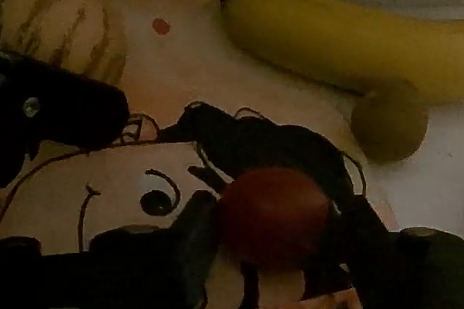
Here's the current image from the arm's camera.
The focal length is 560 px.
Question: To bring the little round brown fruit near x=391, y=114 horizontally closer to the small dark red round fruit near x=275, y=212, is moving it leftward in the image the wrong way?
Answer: no

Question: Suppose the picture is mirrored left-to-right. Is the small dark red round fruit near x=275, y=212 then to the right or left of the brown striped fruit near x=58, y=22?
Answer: left

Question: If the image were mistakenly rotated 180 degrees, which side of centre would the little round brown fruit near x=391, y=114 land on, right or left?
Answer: left

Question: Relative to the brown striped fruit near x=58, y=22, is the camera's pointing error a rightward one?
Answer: yes

